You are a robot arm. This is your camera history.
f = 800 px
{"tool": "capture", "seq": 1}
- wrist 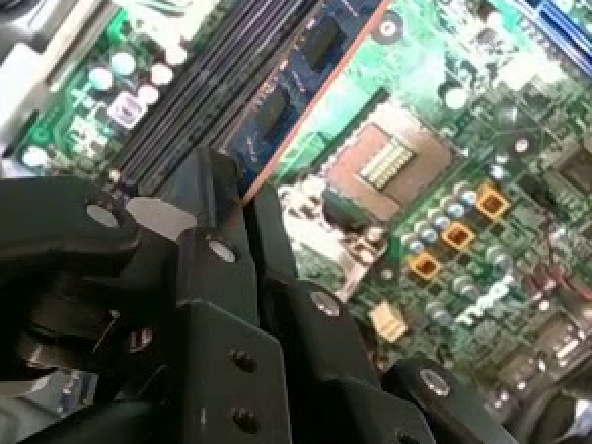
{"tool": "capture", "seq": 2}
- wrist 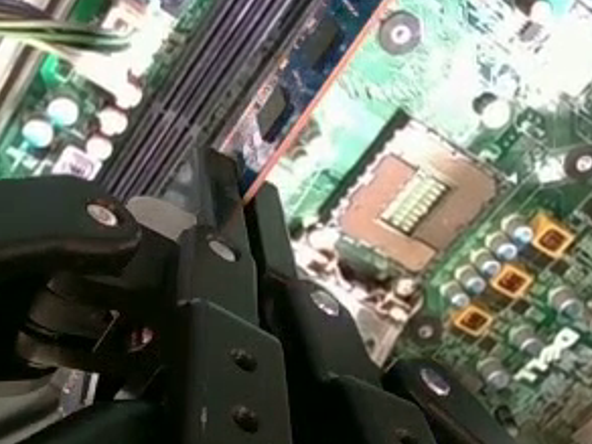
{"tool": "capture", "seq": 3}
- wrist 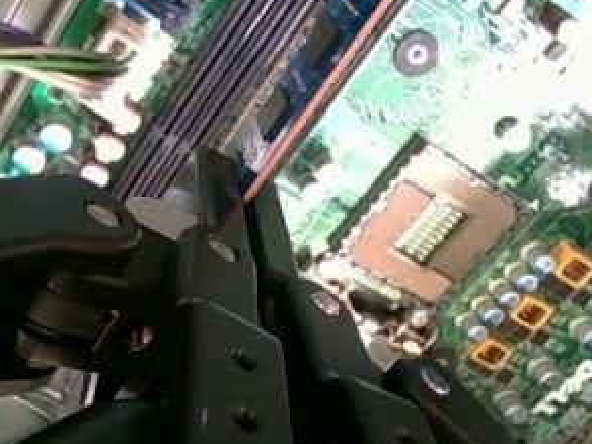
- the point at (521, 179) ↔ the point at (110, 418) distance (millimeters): 183
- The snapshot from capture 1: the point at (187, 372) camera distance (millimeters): 86
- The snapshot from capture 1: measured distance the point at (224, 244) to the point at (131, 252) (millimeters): 20
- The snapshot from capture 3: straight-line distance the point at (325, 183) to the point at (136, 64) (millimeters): 70
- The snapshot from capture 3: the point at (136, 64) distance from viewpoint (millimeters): 182
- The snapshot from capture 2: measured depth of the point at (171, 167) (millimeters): 232
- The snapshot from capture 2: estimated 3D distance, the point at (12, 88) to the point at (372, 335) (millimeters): 140
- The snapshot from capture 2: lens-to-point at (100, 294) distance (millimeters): 107
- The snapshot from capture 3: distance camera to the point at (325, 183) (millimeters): 230
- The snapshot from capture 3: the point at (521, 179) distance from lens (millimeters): 241
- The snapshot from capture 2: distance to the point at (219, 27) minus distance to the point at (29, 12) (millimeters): 51
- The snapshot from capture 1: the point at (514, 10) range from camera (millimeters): 300
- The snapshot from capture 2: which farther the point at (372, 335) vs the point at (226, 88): point at (372, 335)
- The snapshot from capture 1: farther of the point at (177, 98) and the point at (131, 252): point at (177, 98)
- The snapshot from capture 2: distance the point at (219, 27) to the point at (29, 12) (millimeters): 63
